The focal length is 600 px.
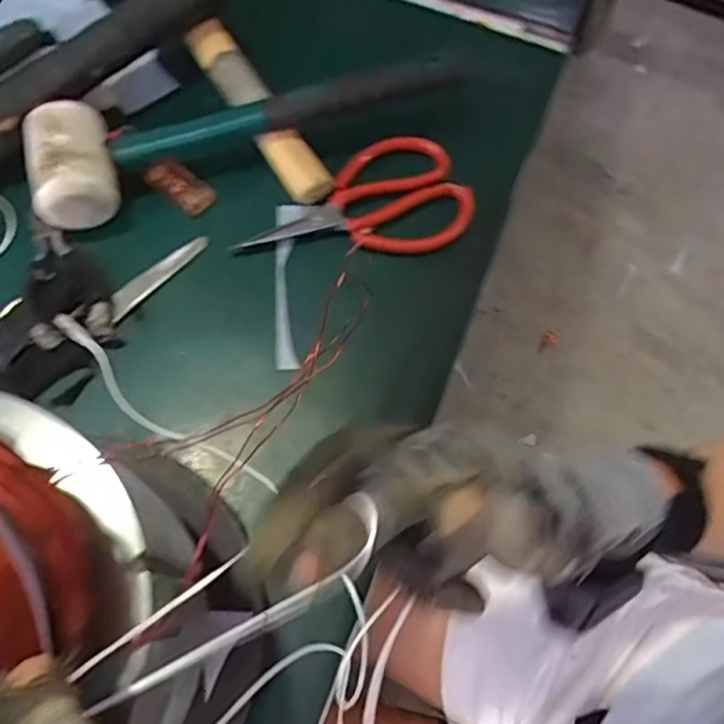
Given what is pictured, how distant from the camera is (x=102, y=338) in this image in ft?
1.16

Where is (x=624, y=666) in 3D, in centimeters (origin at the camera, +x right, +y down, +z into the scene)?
(18.6, 21.7, 42.4)

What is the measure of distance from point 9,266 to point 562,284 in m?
1.05

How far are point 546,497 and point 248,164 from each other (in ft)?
1.01

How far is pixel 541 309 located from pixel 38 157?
97.6 centimetres

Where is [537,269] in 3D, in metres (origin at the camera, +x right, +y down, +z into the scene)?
(0.339, -0.177, 1.148)

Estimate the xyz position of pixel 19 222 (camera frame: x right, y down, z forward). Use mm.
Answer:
(-224, -91, 390)

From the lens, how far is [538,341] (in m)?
1.17

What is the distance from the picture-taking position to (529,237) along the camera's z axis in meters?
1.12

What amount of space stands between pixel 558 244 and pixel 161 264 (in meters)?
0.96

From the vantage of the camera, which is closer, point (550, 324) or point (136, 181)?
point (136, 181)

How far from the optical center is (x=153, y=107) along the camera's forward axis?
0.43m

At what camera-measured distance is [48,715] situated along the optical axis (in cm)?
12.5

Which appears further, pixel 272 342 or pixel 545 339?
pixel 545 339

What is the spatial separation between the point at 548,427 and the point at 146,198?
35.62 inches

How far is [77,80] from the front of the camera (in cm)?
38.2

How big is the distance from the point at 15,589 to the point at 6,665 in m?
0.02

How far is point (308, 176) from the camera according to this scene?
392mm

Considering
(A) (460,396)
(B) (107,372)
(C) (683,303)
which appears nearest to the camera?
(B) (107,372)

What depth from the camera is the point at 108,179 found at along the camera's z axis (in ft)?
1.22

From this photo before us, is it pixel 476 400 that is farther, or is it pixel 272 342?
pixel 476 400

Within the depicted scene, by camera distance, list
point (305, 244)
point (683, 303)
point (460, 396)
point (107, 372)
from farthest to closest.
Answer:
point (683, 303), point (460, 396), point (305, 244), point (107, 372)

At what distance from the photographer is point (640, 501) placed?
0.831 feet
